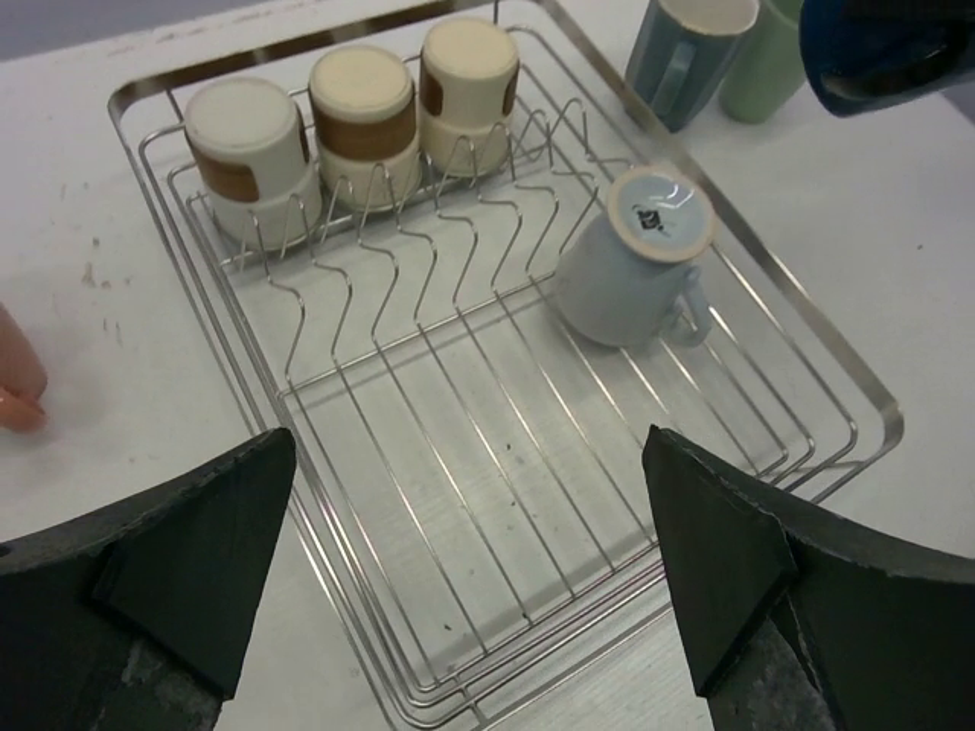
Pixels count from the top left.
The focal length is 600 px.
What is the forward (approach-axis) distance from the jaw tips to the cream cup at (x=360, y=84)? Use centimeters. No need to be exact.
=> roughly 30 centimeters
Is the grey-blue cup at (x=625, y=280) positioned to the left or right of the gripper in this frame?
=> right
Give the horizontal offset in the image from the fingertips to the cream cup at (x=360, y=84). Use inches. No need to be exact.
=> left 3 inches
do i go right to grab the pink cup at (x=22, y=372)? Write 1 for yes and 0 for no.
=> 0
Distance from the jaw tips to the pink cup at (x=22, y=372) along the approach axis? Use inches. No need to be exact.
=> roughly 6 inches
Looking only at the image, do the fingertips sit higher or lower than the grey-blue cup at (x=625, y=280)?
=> lower
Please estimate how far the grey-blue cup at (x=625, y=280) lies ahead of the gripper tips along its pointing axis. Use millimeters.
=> roughly 194 millimeters
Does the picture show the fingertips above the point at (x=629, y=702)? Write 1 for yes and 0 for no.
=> 1
